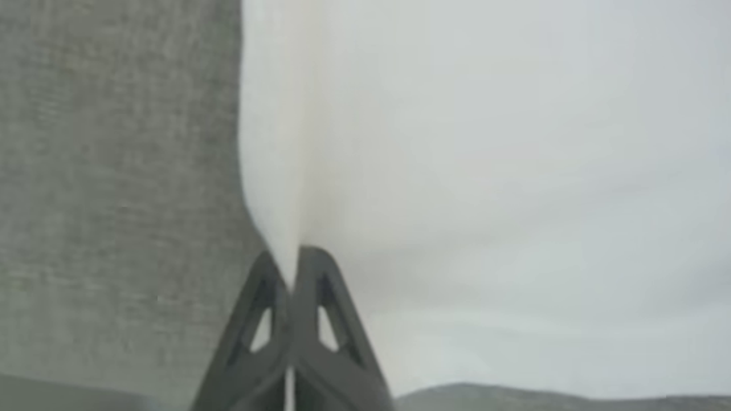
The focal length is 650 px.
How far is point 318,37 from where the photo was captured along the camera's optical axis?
0.327 ft

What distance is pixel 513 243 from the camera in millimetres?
121

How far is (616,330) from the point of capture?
0.456ft

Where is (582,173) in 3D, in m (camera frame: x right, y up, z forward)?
(0.037, 0.006, 0.116)

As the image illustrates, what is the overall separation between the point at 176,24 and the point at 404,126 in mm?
40

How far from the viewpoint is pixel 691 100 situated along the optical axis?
0.383 feet

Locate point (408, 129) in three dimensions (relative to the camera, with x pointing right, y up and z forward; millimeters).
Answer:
(7, 12, 108)

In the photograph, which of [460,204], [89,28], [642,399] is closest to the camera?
[89,28]

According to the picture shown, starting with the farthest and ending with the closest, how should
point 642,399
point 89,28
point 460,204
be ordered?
point 642,399 > point 460,204 > point 89,28

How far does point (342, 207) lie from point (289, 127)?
0.055 ft

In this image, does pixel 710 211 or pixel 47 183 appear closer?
pixel 47 183

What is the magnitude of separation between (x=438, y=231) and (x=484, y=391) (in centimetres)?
4.4

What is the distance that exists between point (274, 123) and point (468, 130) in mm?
32

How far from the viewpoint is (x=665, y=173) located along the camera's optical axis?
12.0cm

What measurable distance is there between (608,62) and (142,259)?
87 millimetres

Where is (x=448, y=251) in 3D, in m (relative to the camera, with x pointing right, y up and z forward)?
(0.014, -0.008, 0.118)

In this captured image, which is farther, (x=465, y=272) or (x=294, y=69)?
(x=465, y=272)

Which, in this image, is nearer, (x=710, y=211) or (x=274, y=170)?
(x=274, y=170)

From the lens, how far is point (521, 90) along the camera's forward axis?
0.11 metres

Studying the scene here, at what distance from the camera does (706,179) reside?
0.401 feet

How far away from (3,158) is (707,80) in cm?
11.8

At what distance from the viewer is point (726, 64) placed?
116 mm

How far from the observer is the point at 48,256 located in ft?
0.36
